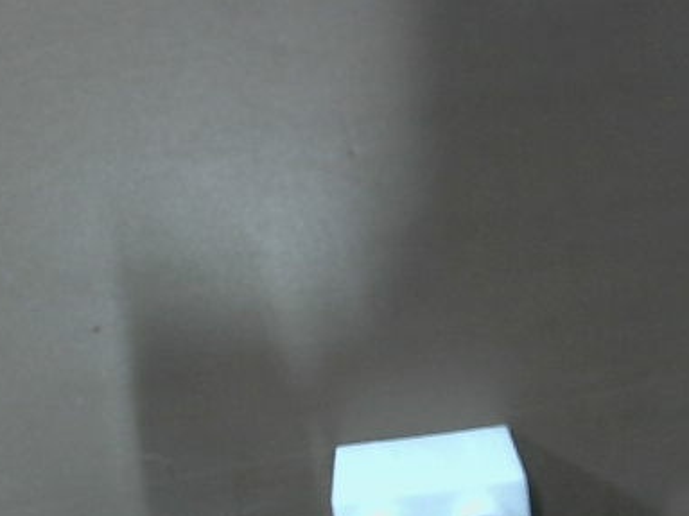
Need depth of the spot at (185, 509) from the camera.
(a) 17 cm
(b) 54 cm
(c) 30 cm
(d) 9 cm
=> (a) 17 cm
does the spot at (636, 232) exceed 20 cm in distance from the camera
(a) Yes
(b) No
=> (b) No
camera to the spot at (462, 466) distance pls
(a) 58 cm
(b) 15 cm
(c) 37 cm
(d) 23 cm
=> (b) 15 cm
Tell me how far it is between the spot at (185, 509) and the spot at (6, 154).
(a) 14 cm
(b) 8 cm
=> (b) 8 cm
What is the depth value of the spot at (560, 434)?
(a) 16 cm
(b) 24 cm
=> (a) 16 cm
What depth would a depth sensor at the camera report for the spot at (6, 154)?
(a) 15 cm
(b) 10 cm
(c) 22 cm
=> (a) 15 cm
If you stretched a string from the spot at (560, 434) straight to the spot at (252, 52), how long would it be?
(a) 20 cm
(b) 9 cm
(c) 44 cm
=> (b) 9 cm
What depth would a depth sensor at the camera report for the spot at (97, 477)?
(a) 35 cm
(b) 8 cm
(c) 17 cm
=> (c) 17 cm
